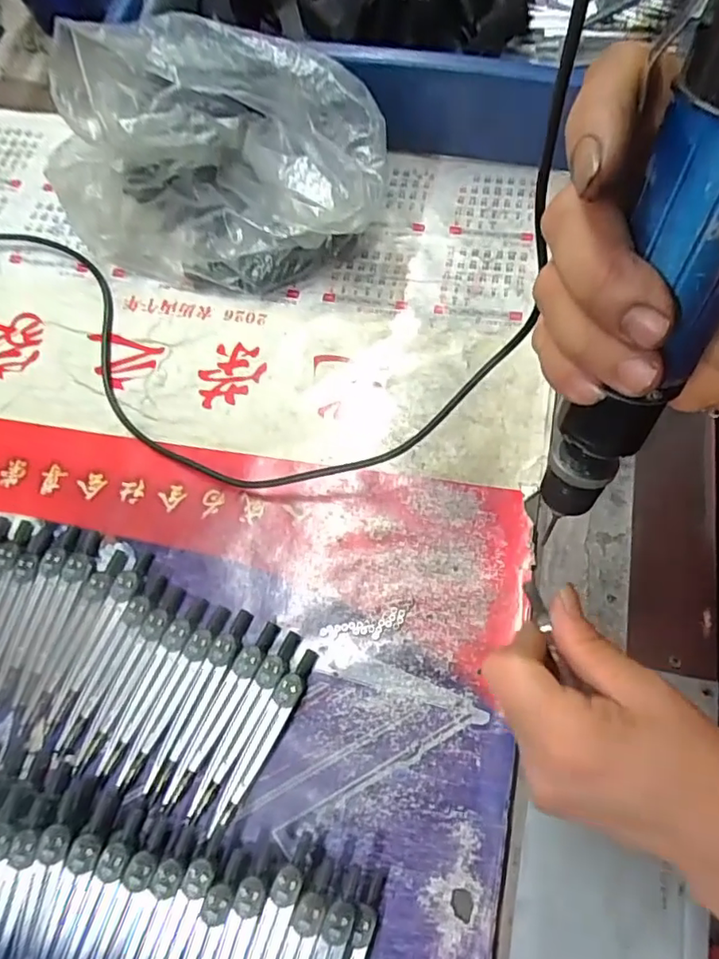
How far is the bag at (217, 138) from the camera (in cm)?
40.1
